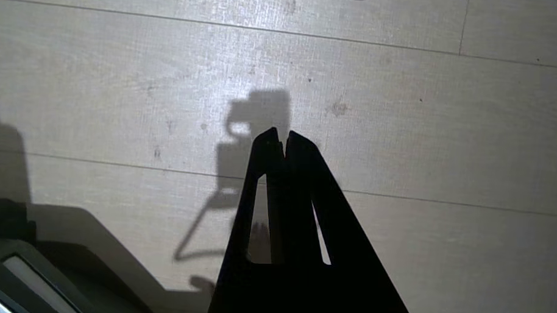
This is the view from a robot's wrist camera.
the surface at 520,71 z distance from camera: 53 centimeters
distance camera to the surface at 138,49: 50 centimeters
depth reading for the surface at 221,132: 52 centimeters
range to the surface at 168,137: 51 centimeters
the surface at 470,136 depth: 54 centimeters
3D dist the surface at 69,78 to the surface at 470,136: 53 centimeters
